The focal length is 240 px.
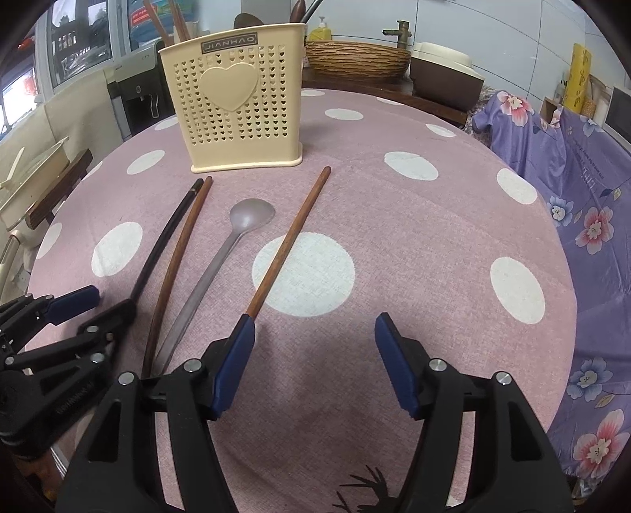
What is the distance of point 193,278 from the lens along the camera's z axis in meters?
0.16

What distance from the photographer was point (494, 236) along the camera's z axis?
19.3 centimetres

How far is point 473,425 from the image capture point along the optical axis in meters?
0.09

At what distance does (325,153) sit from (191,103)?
0.548 ft

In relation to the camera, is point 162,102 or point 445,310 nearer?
point 445,310

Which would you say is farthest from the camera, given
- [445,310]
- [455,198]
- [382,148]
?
[382,148]

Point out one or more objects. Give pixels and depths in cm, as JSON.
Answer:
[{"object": "cream perforated utensil holder", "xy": [236, 99], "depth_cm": 18.9}, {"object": "grey spoon", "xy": [235, 234], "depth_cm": 18.7}, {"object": "woven basket", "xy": [354, 59], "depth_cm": 56.4}, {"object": "black chopstick", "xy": [165, 240], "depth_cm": 18.1}, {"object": "round table", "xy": [413, 221], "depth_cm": 20.1}, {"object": "brown chopstick", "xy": [177, 256], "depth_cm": 17.0}]

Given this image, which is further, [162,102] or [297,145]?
[162,102]

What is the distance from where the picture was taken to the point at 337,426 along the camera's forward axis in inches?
4.05

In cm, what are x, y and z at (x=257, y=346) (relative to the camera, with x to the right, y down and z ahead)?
(-3.3, 5.3, 13.2)

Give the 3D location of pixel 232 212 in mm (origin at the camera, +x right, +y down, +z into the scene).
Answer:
(-72, -38, 203)

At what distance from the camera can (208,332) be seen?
0.14 metres

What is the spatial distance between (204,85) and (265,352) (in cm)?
23.5

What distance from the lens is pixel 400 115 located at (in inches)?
15.82

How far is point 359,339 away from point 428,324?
4.7 cm

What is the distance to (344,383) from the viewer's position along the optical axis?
119mm

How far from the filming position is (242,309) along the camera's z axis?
147 millimetres

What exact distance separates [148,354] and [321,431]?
0.12 m
